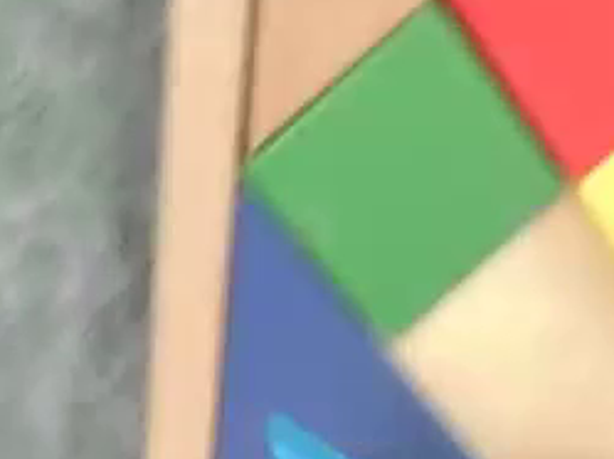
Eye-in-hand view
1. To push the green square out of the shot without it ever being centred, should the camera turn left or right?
left
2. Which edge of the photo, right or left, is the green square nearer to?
right
